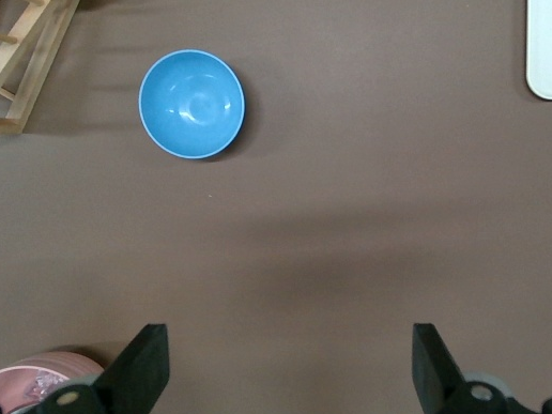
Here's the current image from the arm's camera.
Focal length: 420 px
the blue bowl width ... 13 centimetres
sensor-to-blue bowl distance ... 55 centimetres
